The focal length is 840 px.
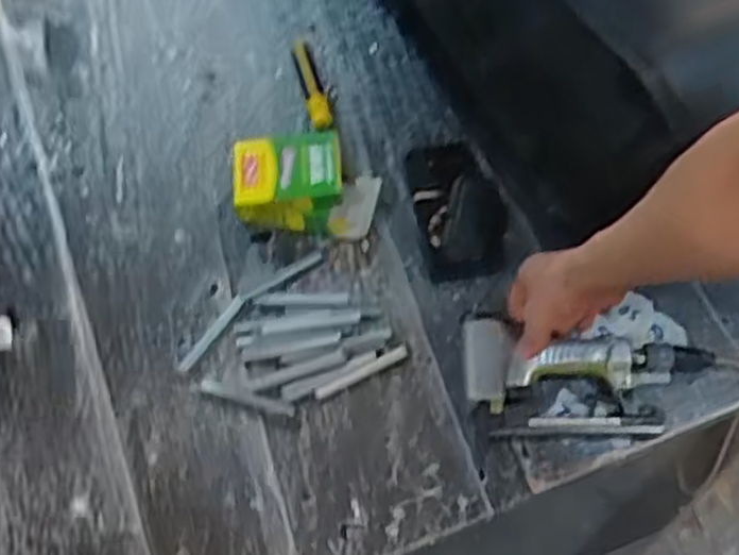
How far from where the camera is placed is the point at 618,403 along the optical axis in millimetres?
828

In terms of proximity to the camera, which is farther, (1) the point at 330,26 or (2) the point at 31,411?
(1) the point at 330,26

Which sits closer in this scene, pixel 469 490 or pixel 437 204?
pixel 469 490

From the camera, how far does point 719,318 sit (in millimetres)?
860

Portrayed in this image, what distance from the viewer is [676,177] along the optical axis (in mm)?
556

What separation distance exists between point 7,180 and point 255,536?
1.599 feet

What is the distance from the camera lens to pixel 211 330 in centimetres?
88.5

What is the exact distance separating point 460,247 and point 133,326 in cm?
35.5

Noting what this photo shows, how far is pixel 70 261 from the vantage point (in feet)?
3.037

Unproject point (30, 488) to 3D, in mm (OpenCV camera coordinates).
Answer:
(-326, 203, 834)

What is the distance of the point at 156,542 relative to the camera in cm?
80.6

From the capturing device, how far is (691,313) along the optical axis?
86.6 cm

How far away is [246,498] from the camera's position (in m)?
0.820

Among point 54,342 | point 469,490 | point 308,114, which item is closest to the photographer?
point 469,490

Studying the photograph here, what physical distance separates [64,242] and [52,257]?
2.0 cm

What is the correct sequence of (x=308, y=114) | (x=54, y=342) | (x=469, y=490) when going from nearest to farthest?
(x=469, y=490) → (x=54, y=342) → (x=308, y=114)

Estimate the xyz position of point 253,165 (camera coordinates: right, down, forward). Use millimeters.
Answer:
(-119, -115, 878)

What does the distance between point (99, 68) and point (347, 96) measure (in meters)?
0.299

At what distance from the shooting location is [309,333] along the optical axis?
2.855 ft

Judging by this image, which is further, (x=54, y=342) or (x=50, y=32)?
(x=50, y=32)

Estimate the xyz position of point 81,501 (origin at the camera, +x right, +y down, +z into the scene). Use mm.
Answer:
(-276, 214, 827)

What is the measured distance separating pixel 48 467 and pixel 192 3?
552 millimetres

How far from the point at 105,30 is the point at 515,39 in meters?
0.483
